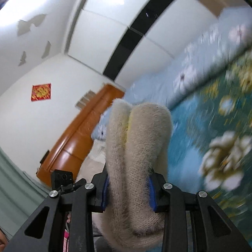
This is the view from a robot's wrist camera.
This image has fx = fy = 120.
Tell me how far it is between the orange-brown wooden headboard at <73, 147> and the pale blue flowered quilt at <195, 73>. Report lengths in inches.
48.7 in
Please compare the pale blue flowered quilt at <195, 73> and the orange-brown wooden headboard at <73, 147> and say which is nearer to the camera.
the pale blue flowered quilt
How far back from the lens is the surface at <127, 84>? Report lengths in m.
2.080 m
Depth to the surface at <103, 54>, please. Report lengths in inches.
70.1 in
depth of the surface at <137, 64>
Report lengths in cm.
172.5 cm
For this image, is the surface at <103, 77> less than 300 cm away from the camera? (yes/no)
yes
